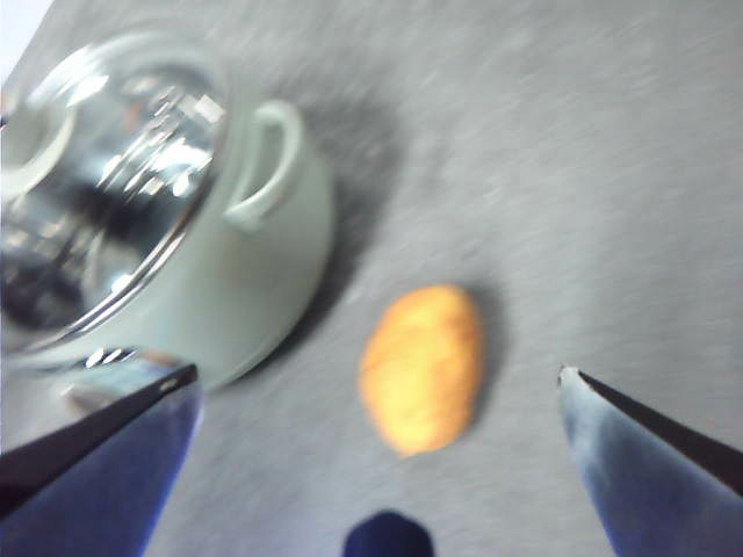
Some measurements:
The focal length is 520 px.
The gripper needs to line up with the potato; what side-to-side move does that take? A rough figure will do.
Answer: right by 2 cm
In gripper-forward terms, how far away is the potato from the tips? A rough figure will do.
Answer: 12 cm
